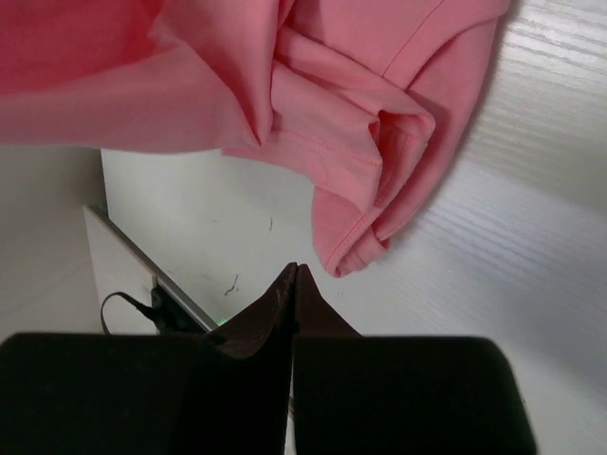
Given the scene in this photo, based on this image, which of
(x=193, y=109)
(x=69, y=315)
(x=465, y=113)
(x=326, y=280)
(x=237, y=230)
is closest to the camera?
(x=465, y=113)

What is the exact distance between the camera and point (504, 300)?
0.623 feet

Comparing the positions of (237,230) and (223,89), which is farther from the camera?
(237,230)

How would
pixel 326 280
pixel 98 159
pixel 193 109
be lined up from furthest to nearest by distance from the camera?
pixel 98 159
pixel 326 280
pixel 193 109

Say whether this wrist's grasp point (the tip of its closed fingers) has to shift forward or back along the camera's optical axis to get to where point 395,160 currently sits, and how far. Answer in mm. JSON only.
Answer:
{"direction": "forward", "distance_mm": 31}

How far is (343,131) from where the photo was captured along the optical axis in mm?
173

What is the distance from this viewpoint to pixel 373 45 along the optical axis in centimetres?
18.8

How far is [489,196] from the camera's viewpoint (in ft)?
0.58

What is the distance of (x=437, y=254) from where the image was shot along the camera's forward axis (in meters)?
0.21

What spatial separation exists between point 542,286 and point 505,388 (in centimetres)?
17.2

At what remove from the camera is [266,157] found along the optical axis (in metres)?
0.27

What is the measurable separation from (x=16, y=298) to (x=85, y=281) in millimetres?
97

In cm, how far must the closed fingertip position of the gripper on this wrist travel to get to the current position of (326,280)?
12.6

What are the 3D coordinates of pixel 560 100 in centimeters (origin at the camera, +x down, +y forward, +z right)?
(-5.0, 14.9, 10.0)

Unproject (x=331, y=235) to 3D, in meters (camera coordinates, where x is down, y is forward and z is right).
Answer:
(0.006, 0.207, 0.011)

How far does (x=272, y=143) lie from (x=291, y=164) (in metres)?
0.02

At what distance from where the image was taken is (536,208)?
0.17 m

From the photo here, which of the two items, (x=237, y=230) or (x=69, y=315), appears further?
(x=69, y=315)

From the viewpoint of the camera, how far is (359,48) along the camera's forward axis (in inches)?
7.61

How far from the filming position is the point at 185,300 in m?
0.44

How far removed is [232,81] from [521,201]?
6.94 inches

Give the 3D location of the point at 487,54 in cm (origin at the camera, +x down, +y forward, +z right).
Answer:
(-7.2, 15.5, 7.4)

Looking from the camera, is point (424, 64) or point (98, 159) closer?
point (424, 64)

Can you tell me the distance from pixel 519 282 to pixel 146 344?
0.19 metres

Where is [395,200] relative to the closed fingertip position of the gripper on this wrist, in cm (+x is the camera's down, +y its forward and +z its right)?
(-3.2, 4.6, 5.0)

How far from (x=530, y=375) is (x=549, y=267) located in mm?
63

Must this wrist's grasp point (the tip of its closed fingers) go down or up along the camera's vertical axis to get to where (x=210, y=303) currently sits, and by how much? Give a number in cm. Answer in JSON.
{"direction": "down", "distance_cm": 6.7}
